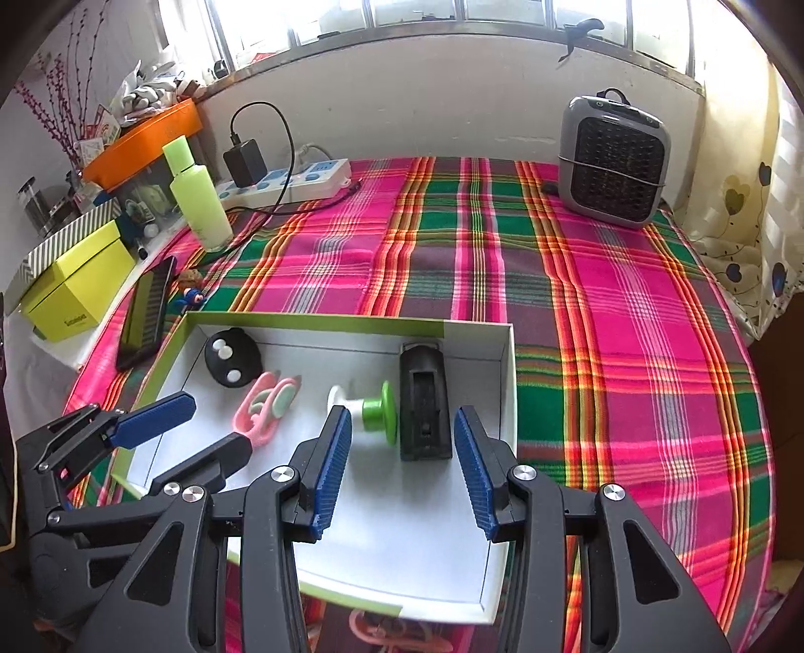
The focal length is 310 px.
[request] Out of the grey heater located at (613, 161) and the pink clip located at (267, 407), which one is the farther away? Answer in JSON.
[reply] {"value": "grey heater"}
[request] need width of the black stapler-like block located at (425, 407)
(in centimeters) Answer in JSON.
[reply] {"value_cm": 2.5}
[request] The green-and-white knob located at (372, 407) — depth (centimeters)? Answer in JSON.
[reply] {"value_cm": 14.9}
